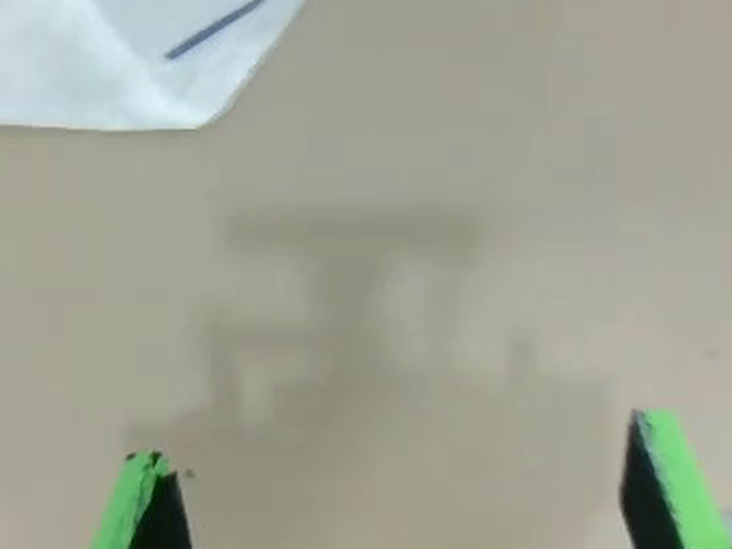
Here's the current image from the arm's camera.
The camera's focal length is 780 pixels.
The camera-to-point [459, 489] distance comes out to 25.8 cm.
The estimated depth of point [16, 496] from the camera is 25.2 cm.
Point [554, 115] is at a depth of 26.1 cm.
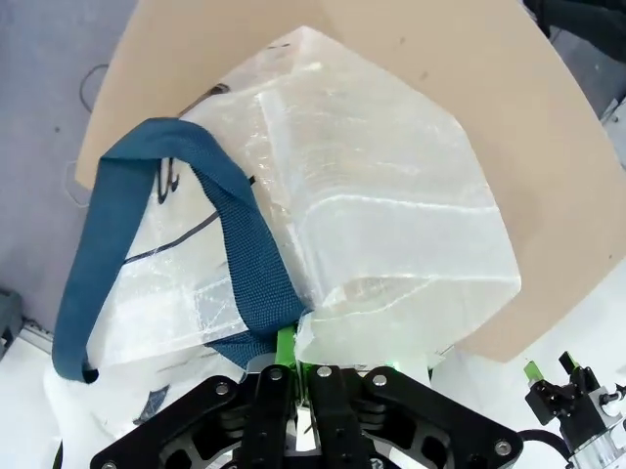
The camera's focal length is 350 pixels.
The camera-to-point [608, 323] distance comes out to 106.8 cm.
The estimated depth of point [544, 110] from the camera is 46.6 cm.
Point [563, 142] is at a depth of 50.1 cm.
